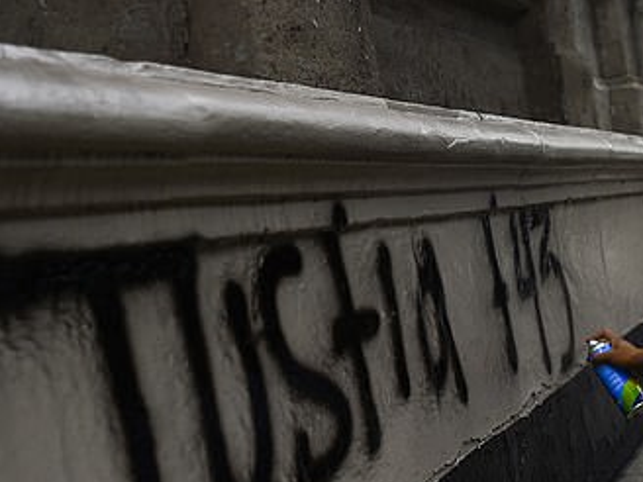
[request] distance from camera to point (181, 169) in feet? Number only.
[reply] 4.4
[request] What is the distance between the camera and the spray paint can seen at (618, 381) in feet? Number only.
[reply] 6.6
[request] What's the depth of point (138, 192) in this frame in feet? Number only.
[reply] 4.2
[request] From where this photo was taken, how far away is point (42, 273) in feet? Number only.
[reply] 3.9
[request] what's the real distance point (104, 367) to the spray paint can seen at (618, 381)
In feet, please. Number only.
[reply] 3.2
[request] Roughly how far is point (42, 273) from point (181, 169) in the actual scene in feet? Number only.
[reply] 0.7
